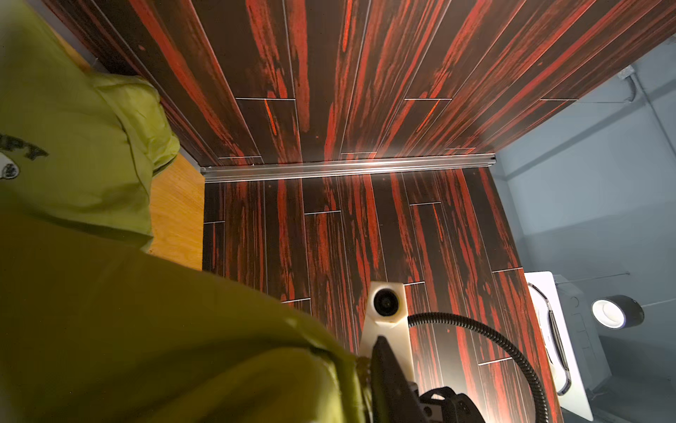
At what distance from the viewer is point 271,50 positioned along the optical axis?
360 millimetres

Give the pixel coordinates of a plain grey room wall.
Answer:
(603, 183)

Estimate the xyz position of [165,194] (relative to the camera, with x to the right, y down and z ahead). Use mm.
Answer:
(-356, -40, 459)

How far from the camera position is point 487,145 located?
758 millimetres

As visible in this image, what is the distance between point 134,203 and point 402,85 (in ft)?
1.517

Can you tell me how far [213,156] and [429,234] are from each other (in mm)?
652

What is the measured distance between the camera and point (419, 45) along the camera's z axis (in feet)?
1.251

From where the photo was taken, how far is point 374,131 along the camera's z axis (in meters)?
0.602

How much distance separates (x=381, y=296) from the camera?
0.207 meters

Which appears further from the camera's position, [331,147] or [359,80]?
[331,147]

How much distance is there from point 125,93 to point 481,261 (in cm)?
88.2

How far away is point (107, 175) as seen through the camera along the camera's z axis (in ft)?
0.862

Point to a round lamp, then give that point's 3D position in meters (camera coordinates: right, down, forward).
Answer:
(616,311), at (1.552, 0.515, 1.367)

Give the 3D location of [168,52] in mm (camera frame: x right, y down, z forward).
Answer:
(-265, -224, 347)

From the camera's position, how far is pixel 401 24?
346 millimetres

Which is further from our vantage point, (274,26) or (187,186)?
(187,186)

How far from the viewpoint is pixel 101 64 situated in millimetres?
353

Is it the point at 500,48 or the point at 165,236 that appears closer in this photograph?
the point at 500,48

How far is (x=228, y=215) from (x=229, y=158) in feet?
0.490
